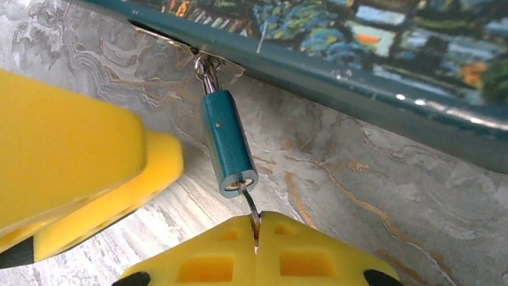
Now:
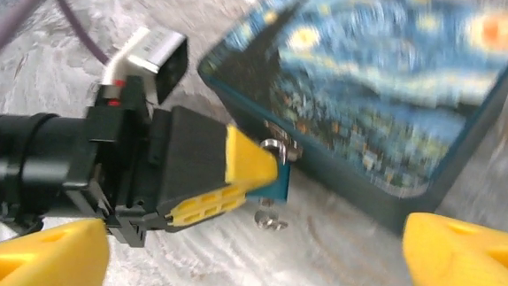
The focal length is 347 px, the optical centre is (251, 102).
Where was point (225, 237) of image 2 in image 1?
[169, 225]
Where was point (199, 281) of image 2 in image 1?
out of view
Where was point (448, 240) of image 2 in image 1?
on the gripper
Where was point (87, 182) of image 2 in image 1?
out of view
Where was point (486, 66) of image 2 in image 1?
out of view
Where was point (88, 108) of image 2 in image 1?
out of view
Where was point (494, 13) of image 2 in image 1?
out of view
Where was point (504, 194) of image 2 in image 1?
out of view
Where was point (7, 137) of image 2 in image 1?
out of view
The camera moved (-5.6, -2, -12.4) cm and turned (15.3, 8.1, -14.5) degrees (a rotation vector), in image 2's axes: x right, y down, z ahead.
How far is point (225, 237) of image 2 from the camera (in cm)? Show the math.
Same point in image 1: (169, 225)
Lens distortion: small
With the camera's turn undone = (169, 225) rotated by (-15.3, -8.1, 14.5) degrees = (51, 315)
Shift in x = 51 - 225 = -174 px
Pixels from centre = 51 - 251 = -200 px
Depth = (focal length · move right - pixels from centre · move ahead) / shift = (347 · (-5.6) - (-200) · (-12.4)) / (-174) = (-1943.2 - 2480) / (-174) = -4423.2 / (-174) = 25.4 cm
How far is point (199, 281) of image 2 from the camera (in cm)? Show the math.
Same point in image 1: out of view, so can't triangulate
Depth by eye ≈ 24.3 cm
